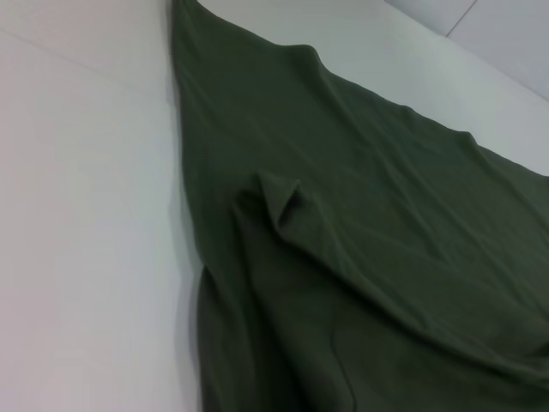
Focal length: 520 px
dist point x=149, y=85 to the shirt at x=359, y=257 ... 16.7 cm
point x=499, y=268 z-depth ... 40.7 cm
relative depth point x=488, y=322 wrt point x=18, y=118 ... 9.7 cm
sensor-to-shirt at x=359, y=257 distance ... 31.4 cm
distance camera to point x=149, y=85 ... 32.4 cm
